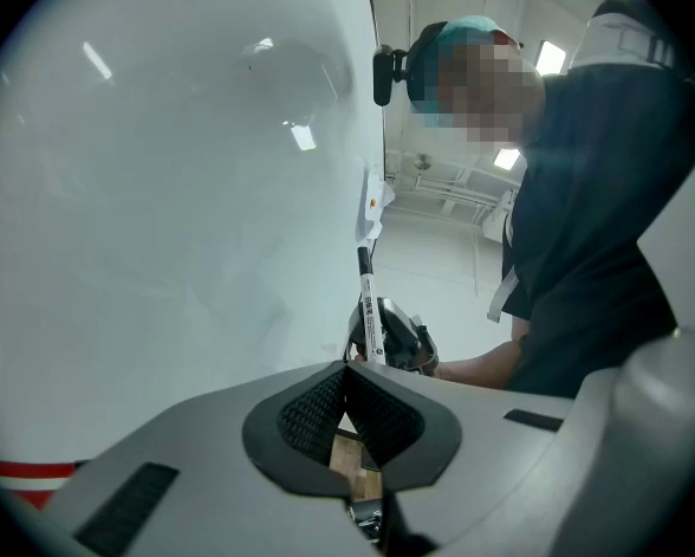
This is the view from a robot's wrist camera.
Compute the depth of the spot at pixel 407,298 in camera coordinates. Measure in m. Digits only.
2.13
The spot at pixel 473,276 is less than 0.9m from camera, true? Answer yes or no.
No
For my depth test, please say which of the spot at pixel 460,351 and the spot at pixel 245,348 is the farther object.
spot at pixel 460,351
